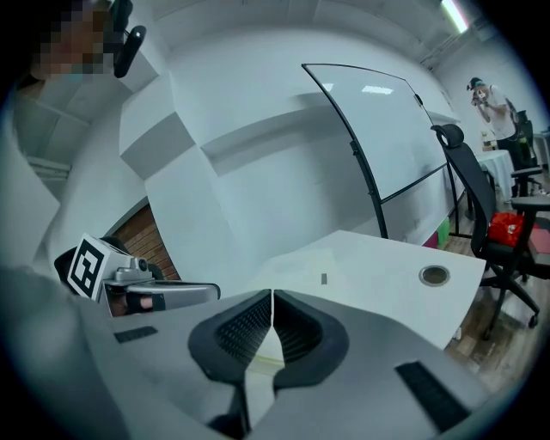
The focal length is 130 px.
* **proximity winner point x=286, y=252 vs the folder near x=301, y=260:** The folder near x=301, y=260
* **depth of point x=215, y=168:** 73 cm
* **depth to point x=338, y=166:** 79 cm
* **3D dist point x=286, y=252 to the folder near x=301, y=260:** 45 cm
